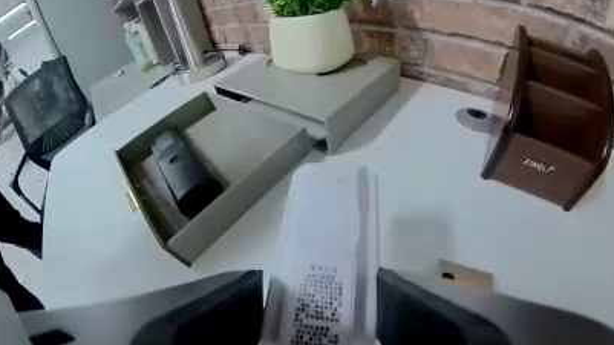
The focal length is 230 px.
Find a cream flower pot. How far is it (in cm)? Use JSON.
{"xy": [314, 29], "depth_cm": 27.6}
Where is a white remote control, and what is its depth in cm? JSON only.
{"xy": [323, 292], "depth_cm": 8.7}
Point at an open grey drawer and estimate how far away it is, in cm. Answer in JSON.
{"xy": [225, 174], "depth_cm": 26.2}
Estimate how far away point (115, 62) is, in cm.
125.4
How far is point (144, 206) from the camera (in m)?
0.21
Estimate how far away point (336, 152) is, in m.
0.27
